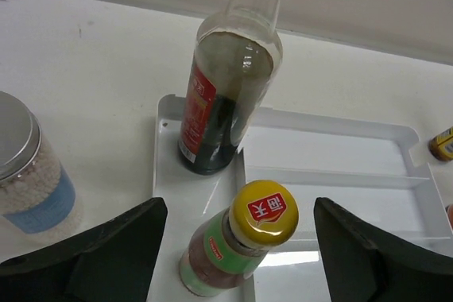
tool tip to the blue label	0.170 m
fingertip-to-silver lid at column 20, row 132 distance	0.132 m
